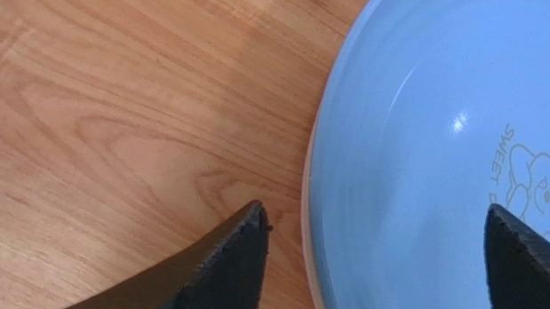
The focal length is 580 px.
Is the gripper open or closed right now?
The gripper is open, with its two fingers spread apart.
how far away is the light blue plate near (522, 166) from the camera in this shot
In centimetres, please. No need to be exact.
It's 21 centimetres away.
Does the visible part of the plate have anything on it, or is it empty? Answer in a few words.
Empty, nothing on it
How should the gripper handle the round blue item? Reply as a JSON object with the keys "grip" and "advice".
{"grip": "gentle pinch on the rim", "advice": "Hold it by the edge, lift slowly and keep it level."}
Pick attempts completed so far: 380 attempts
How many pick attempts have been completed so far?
380 pick attempts have been completed so far.
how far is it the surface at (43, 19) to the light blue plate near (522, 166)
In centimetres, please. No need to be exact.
18 centimetres or so.
